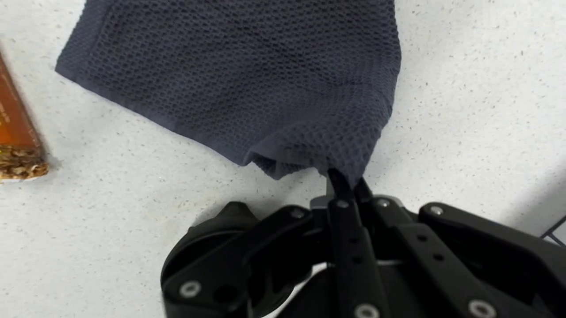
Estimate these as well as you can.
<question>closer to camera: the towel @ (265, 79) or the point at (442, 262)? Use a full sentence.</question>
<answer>Between the towel @ (265, 79) and the point at (442, 262), the one that comes first in depth is the point at (442, 262).</answer>
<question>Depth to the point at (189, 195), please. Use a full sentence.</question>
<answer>The range from the camera to the point at (189, 195) is 0.316 metres.</answer>
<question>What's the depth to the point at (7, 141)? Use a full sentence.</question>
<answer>From where the picture was taken, the point at (7, 141) is about 0.239 metres away.</answer>
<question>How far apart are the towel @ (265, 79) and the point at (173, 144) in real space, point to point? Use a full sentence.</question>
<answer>Going straight from the towel @ (265, 79) to the point at (173, 144) covers 0.103 metres.</answer>
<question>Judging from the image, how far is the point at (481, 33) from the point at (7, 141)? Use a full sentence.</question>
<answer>The point at (481, 33) and the point at (7, 141) are 0.392 metres apart.</answer>
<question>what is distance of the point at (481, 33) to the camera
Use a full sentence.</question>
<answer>The point at (481, 33) has a depth from the camera of 0.282 metres.</answer>
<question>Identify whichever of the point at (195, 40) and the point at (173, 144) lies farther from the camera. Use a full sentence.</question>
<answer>In terms of distance to the camera, between the point at (195, 40) and the point at (173, 144) the larger belongs to the point at (173, 144).</answer>
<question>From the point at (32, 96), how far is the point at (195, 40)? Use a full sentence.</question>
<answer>The point at (32, 96) and the point at (195, 40) sit about 0.138 metres from each other.</answer>
